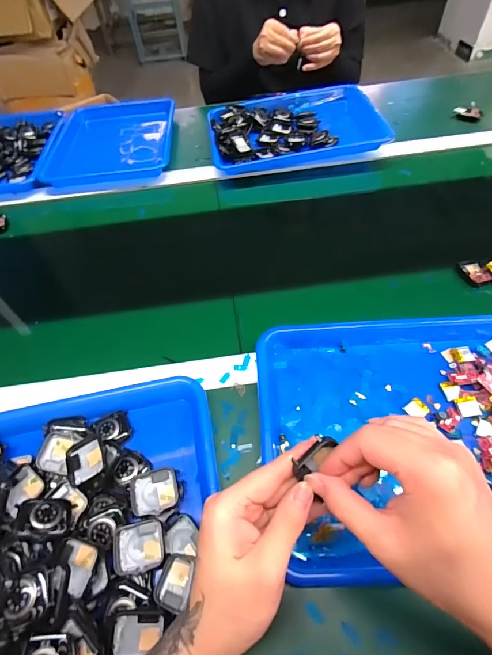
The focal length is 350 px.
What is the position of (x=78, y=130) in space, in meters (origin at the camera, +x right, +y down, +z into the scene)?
(-0.366, -0.430, 0.767)

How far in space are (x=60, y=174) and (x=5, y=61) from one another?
1.22 meters

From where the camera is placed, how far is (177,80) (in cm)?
227.4

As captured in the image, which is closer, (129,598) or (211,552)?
(211,552)

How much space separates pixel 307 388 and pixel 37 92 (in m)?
1.81

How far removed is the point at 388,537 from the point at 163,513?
7.96 inches

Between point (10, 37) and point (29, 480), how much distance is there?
5.875 feet

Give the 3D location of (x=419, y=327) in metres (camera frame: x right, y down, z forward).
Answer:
(0.216, 0.000, 0.440)

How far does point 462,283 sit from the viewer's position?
486 millimetres

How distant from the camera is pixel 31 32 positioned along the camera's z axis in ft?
4.46

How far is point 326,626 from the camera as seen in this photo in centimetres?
28.1

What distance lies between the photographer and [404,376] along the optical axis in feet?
1.31

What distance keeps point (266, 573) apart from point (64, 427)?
10.02 inches

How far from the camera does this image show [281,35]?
0.72m

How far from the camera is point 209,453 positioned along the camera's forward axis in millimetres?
343

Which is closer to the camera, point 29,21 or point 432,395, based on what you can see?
point 432,395

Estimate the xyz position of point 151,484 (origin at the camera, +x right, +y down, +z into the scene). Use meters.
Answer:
(-0.091, 0.151, 0.337)

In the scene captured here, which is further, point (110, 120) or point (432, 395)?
point (110, 120)

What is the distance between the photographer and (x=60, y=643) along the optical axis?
25.5cm

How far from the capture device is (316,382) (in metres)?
0.40

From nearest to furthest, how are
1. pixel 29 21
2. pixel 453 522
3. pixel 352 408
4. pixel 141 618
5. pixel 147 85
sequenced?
pixel 453 522 → pixel 141 618 → pixel 352 408 → pixel 29 21 → pixel 147 85

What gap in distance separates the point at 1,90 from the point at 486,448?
2013 millimetres

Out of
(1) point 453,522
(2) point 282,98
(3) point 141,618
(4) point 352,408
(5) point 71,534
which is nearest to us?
(1) point 453,522
